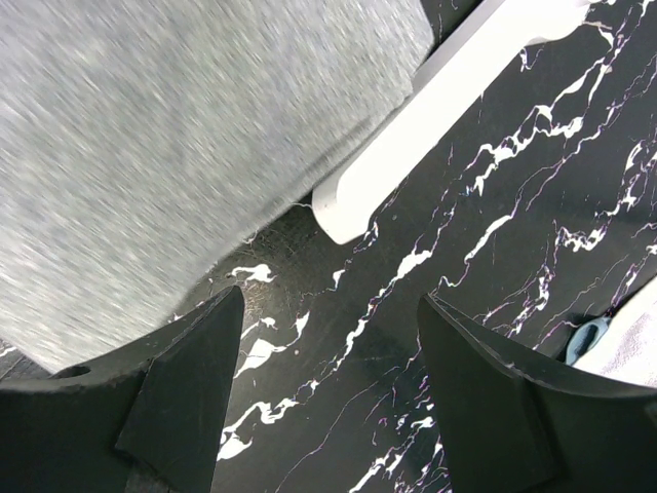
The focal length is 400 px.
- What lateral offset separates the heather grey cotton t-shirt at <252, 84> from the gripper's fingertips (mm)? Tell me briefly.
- Just about 32 millimetres left.
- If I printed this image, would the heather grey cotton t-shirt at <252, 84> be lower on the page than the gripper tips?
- No.
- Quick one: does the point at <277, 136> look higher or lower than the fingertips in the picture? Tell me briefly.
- In the picture, the point at <277, 136> appears higher than the fingertips.
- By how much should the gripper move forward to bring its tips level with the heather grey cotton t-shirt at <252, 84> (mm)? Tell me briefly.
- Roughly 80 millimetres.
